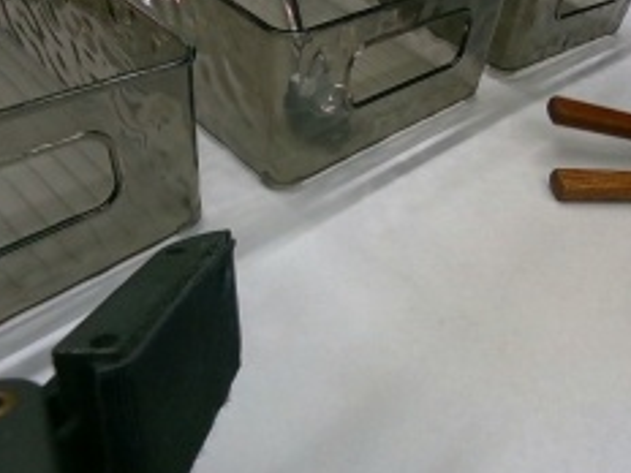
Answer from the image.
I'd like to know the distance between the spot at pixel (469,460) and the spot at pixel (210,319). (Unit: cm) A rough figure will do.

13 cm

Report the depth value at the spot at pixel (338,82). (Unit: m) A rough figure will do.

0.24 m

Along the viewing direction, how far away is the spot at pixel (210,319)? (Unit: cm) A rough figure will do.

9 cm

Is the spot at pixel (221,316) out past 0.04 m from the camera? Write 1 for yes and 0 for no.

1

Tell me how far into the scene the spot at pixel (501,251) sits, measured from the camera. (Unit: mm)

251 mm

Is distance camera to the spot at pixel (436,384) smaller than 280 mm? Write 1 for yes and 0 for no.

1

